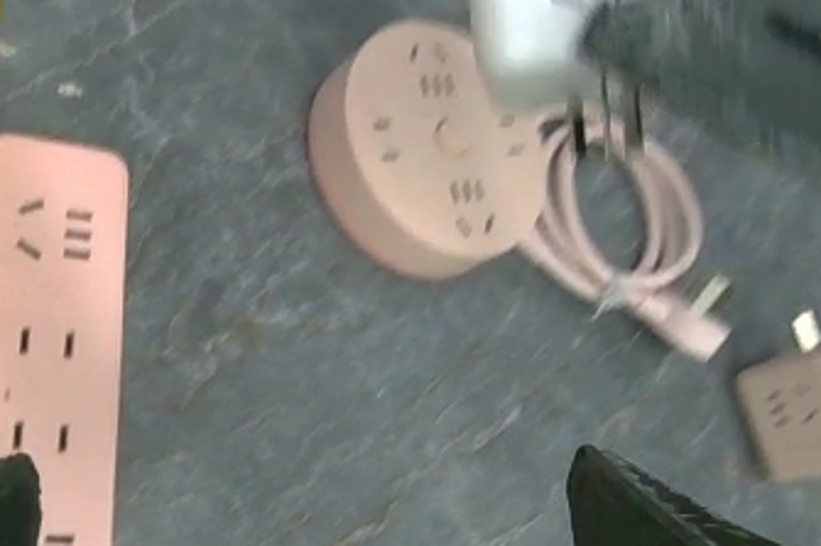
On a centred gripper, which side is a bumper pad against the pink power strip least needed, right or left?
Right.
Relative to the pink power strip, is a rightward gripper move in the camera view a move toward or away from it?
Away from.
